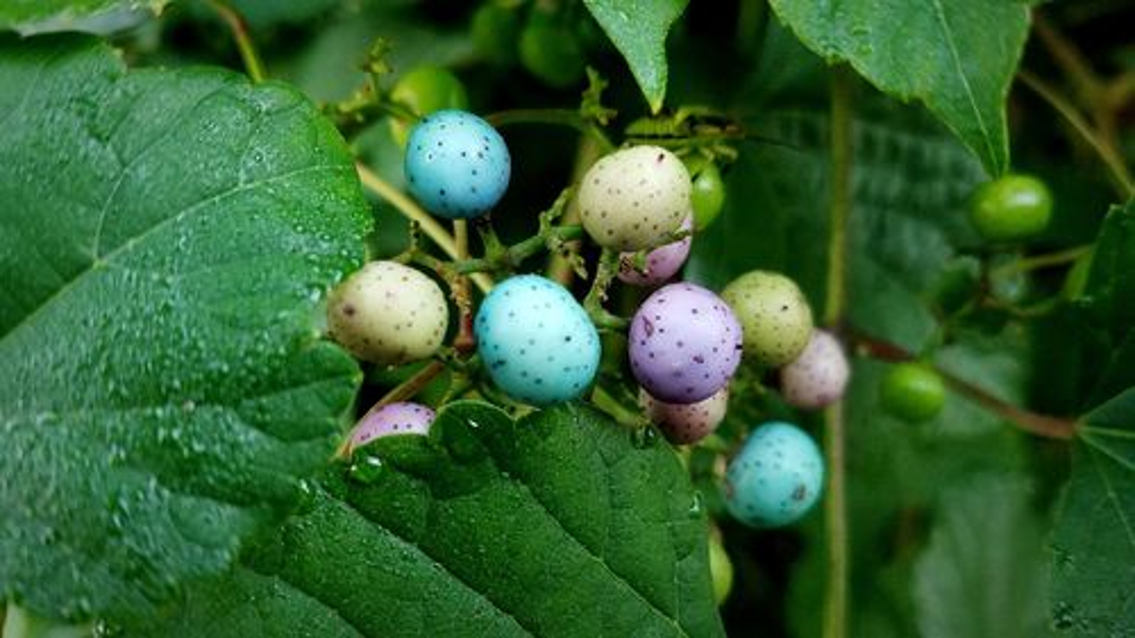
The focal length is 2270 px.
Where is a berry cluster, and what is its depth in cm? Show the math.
Pixel: (566, 328)
Edges: (371, 264), (834, 400)
Size in the image = sqrt((834 - 371)^2 + (400 - 264)^2) = 483 px
Actual size ≈ 3.2 cm
Distance = focal length * actual size / size in the image = 2270 * 3.2 / 483 = 15.0 cm
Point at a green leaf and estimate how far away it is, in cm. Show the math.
Pixel: (484, 539)
Edges: (148, 634), (702, 511)
Size in the image = sqrt((702 - 148)^2 + (634 - 511)^2) = 567 px
Actual size ≈ 3.8 cm
Distance = focal length * actual size / size in the image = 2270 * 3.8 / 567 = 15.2 cm
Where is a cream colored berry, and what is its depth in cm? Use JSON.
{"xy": [389, 314], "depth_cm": 14.9}
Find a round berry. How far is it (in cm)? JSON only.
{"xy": [536, 341], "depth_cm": 14.7}
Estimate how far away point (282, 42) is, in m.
0.214
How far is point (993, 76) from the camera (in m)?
0.158
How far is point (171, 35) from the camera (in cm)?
21.4
